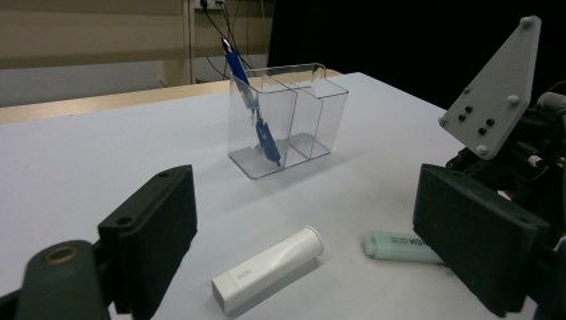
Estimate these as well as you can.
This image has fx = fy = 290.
Guess how far the spot at pixel [330, 104] is from the lens. -> Approx. 32.4 cm
depth of the spot at pixel [259, 279] -> Approx. 20.1 cm
How far into the scene is the spot at pixel [247, 71], counting from the camera? -> Approx. 30.6 cm
camera distance: the spot at pixel [342, 276] less than the spot at pixel [349, 204]? Answer yes or no. -> Yes
Estimate the distance from the camera to the spot at pixel [557, 143]. -> Approx. 18.7 cm
